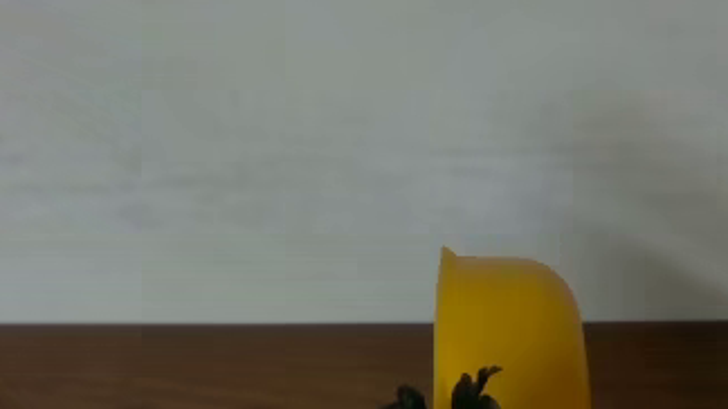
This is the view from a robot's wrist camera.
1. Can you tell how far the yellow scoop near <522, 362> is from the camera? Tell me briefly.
Somewhere near 12.2 cm.
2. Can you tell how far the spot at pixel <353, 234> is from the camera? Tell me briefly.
Somewhere near 45.6 cm.
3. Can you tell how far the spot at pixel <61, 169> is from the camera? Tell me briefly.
Somewhere near 44.8 cm.
